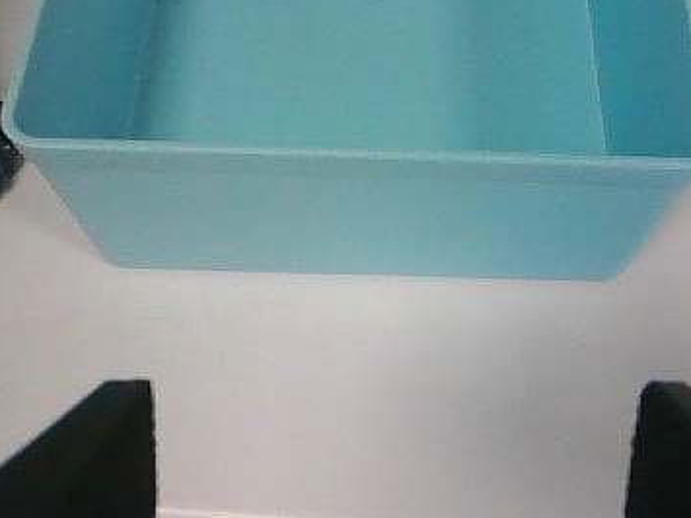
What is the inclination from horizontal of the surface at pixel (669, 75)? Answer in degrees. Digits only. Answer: 87
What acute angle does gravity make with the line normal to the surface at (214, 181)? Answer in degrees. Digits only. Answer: 85
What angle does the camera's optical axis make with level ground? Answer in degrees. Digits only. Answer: 62
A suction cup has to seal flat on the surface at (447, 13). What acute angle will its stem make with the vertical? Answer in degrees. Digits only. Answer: 0
